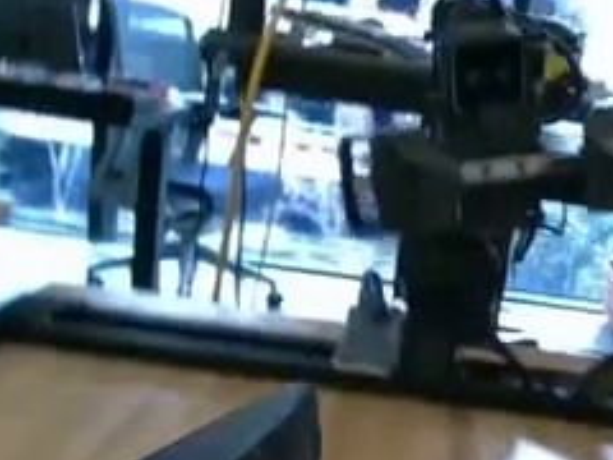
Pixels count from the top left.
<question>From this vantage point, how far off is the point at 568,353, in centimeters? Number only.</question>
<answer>74.6</answer>
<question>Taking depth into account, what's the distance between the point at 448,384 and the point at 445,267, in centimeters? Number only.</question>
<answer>11.3</answer>
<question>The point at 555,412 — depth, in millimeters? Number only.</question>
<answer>700</answer>
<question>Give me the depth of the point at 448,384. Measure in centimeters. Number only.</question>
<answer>70.8</answer>
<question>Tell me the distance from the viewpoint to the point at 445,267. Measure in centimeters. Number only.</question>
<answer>66.6</answer>
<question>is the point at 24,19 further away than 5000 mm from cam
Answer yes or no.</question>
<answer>No</answer>
